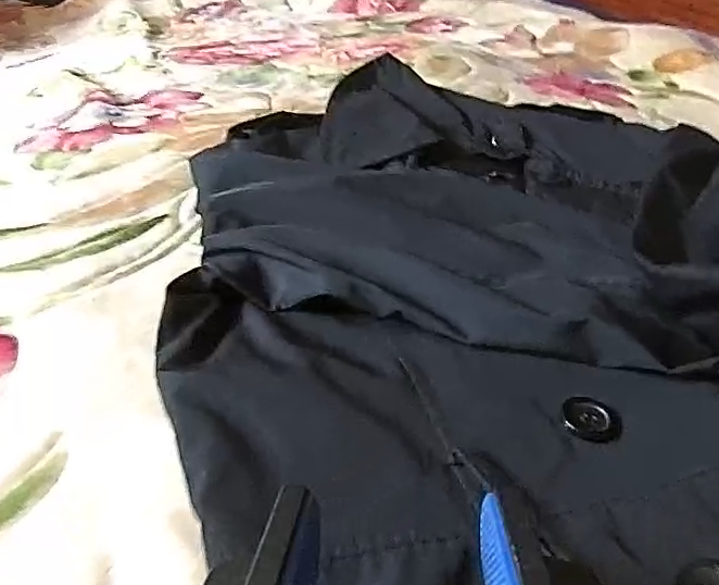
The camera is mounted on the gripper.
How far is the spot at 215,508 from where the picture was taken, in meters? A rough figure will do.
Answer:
0.23 meters
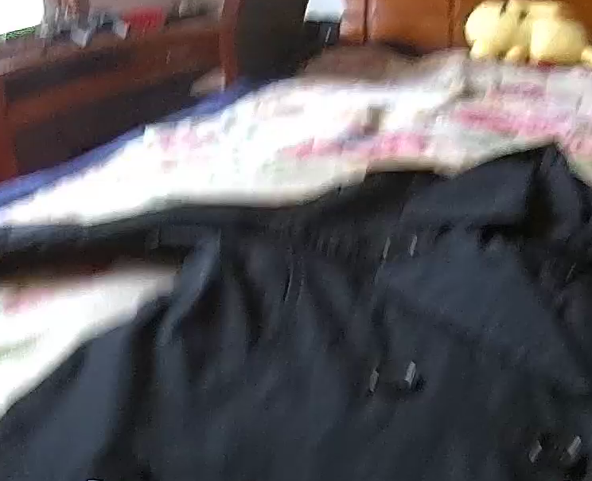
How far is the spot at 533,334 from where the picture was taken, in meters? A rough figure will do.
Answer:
0.27 meters
